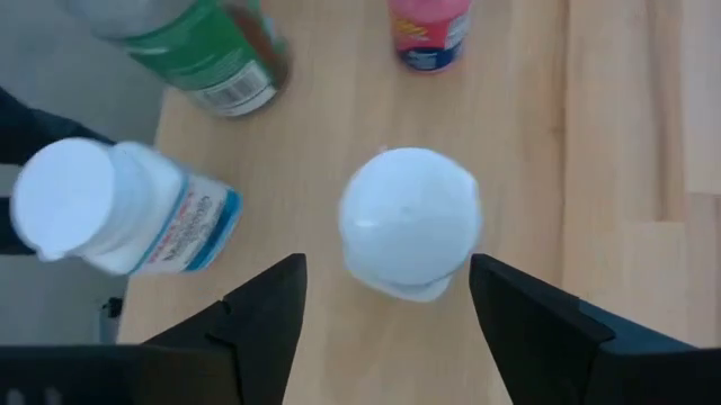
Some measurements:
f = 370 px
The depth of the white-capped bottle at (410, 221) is 9 cm.
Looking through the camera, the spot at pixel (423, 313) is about 18 cm away.
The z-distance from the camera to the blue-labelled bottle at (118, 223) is 12 cm.
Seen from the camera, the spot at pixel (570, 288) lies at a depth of 30 cm.
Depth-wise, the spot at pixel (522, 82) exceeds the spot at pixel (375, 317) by 15 cm.
